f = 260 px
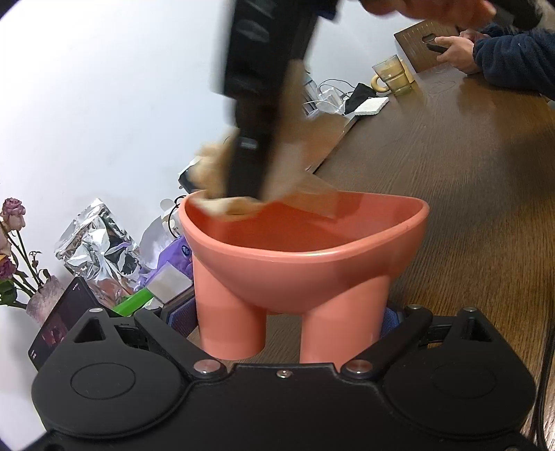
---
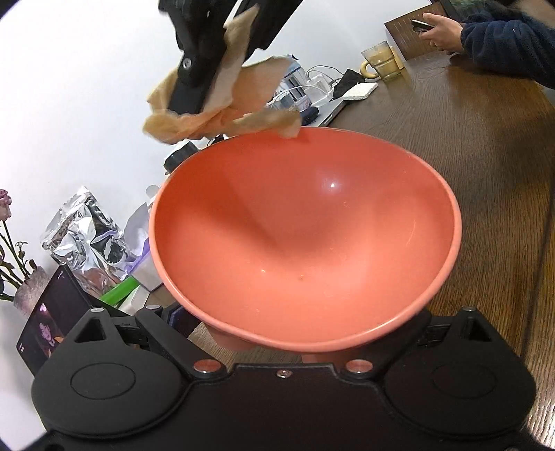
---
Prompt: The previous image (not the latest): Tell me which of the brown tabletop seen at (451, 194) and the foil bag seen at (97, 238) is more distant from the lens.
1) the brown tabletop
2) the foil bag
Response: 2

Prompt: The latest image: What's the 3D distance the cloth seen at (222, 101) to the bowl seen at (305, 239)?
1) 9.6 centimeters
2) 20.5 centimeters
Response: 1

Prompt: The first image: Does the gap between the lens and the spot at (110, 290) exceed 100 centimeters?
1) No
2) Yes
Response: 1

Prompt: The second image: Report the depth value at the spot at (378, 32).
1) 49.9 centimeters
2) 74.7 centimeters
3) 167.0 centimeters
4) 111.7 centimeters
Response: 4

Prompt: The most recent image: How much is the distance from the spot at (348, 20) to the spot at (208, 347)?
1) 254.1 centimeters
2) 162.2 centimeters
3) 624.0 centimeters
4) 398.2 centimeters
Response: 2

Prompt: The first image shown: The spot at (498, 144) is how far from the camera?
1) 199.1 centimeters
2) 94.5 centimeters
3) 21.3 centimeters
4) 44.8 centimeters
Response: 3

